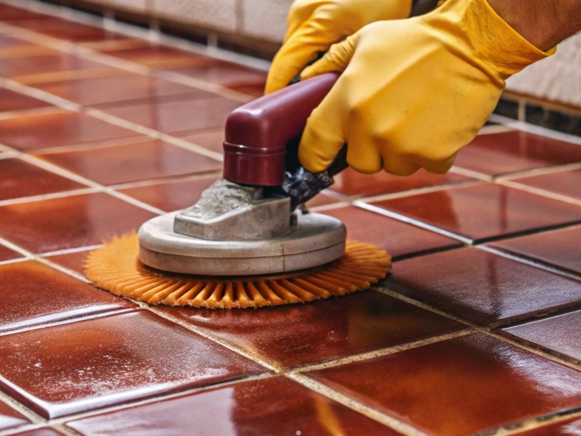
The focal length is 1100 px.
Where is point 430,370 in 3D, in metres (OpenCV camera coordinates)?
(0.16, 0.18, 1.29)

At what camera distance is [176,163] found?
236 centimetres

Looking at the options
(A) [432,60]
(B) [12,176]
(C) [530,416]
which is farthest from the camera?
(B) [12,176]

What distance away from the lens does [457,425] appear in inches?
44.6

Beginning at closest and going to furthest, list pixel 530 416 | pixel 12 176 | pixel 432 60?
pixel 530 416, pixel 432 60, pixel 12 176

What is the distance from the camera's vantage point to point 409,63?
4.65 feet

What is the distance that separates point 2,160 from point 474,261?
113 cm

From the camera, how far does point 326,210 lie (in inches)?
79.6

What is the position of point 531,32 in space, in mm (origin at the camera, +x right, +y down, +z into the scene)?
(305, -234, 1397)

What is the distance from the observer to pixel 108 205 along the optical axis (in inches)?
79.7

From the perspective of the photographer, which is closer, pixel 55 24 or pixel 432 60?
pixel 432 60

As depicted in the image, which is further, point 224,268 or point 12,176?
point 12,176

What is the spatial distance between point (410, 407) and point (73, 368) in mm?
402

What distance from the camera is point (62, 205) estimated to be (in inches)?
79.3

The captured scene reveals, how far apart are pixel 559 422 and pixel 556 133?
1.62m

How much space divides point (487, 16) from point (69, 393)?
0.69 meters

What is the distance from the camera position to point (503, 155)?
2.44 m

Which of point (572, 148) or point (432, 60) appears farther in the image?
point (572, 148)

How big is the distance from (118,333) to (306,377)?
28cm

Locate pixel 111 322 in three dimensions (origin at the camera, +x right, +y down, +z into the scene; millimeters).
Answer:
(-238, 138, 1447)

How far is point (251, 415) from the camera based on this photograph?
116cm

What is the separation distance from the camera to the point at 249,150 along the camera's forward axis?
4.84 feet

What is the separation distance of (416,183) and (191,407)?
1.11m
